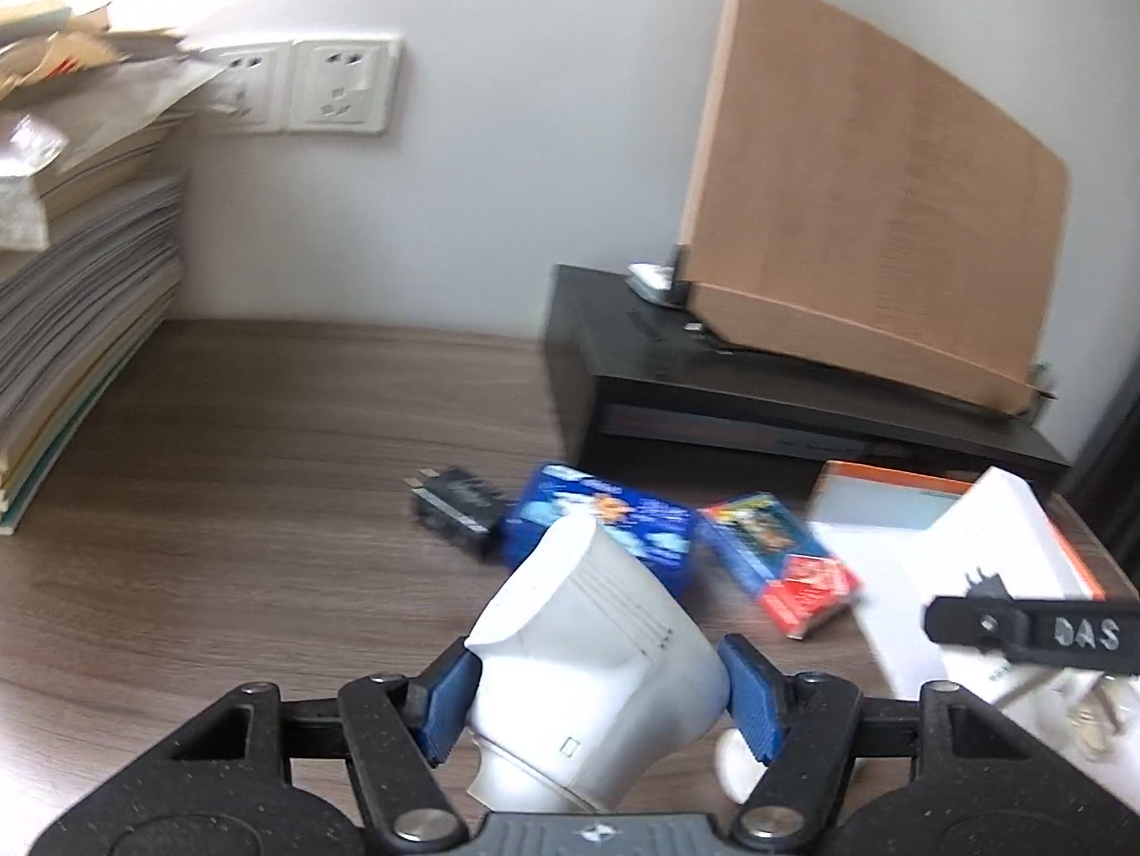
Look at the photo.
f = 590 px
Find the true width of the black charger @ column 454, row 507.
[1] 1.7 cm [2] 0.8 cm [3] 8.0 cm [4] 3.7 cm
4
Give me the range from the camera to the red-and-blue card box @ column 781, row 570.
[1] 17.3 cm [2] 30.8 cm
2
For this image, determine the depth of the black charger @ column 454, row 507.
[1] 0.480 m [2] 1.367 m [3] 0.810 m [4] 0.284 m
4
